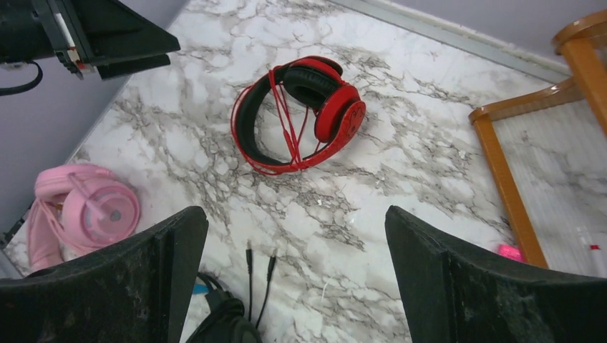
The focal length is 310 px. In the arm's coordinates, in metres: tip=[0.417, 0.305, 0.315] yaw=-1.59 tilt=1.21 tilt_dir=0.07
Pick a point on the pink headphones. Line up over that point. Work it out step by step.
Pink headphones: pixel (86, 208)
Spot straight below the gripper: (353, 255)
Gap right in the picture ≈ -0.359 m
Gap up in the picture ≈ 0.065 m
Picture right, in the arm's axes = (cos(yaw), sin(yaw)) = (cos(-1.59), sin(-1.59)) = (-0.019, -1.000)
Picture up, in the arm's axes = (-sin(yaw), cos(yaw)) = (1.000, -0.019)
Move = gap right * picture right + gap up * picture up = -0.359 * (-0.019, -1.000) + 0.065 * (1.000, -0.019) = (0.072, 0.358) m
Target = tip + move = (0.417, 0.305) + (0.072, 0.358) = (0.489, 0.663) m
Distance to move = sqrt(0.072^2 + 0.358^2) = 0.365 m
Lined up to begin with (within 0.02 m)? 0.365 >= 0.02, so no
